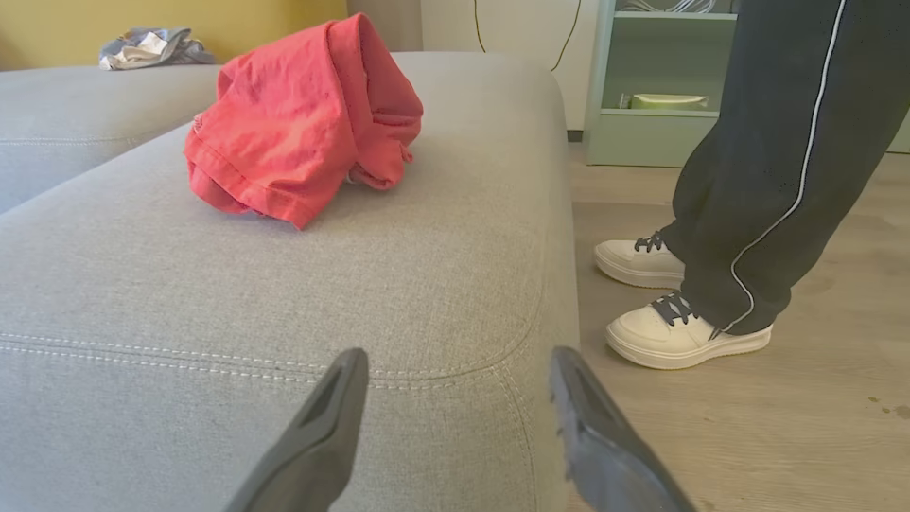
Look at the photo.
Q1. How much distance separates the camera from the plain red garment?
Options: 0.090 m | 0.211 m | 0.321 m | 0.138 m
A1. 0.321 m

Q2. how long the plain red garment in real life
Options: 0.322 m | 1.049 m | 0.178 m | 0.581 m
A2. 0.178 m

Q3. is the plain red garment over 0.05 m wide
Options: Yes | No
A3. Yes

